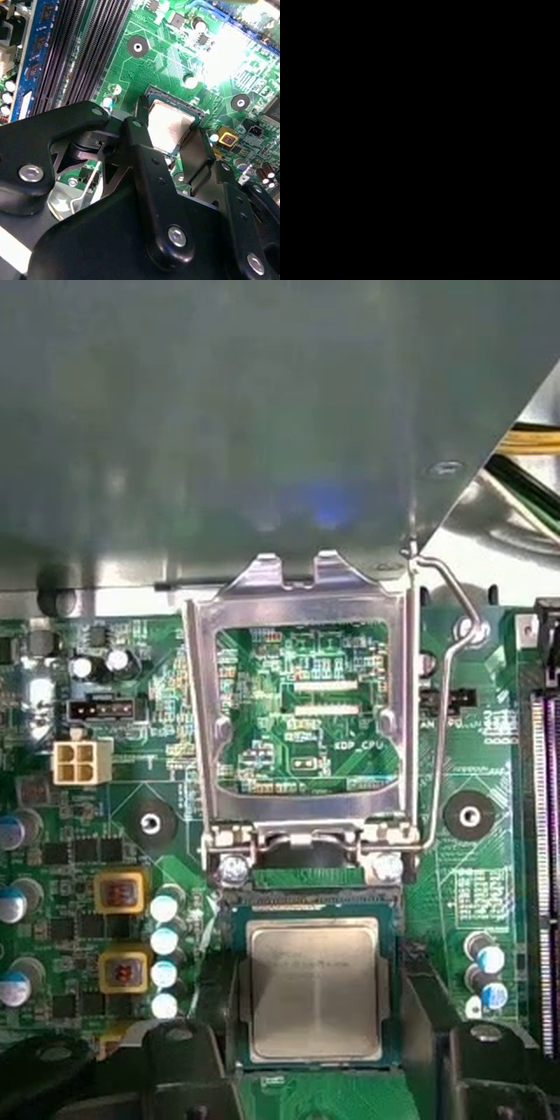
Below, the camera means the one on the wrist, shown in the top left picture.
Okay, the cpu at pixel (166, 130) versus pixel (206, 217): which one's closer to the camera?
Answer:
pixel (206, 217)
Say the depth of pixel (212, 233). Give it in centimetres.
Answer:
7.9cm
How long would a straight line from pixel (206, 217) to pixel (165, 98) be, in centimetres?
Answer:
8.4cm
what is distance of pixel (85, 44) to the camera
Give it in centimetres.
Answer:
13.1cm
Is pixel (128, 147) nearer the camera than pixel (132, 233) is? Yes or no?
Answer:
no
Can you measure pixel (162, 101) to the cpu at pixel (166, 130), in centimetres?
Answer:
2.1cm
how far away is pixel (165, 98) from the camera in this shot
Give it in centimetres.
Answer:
14.7cm
